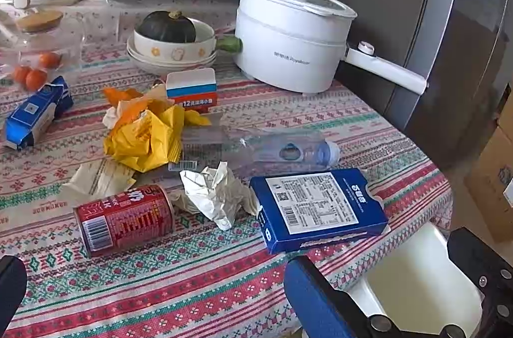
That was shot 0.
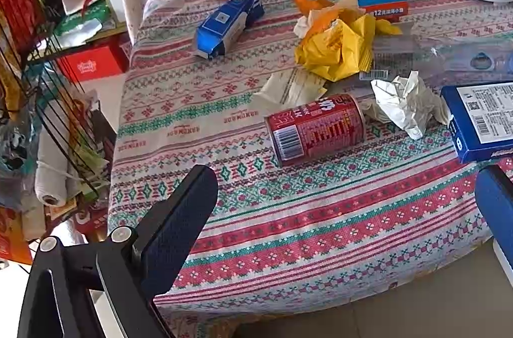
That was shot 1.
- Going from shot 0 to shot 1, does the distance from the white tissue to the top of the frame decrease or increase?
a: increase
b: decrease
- b
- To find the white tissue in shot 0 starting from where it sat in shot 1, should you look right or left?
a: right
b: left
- b
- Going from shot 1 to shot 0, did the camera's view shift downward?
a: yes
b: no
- b
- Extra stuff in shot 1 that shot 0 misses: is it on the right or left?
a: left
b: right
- a
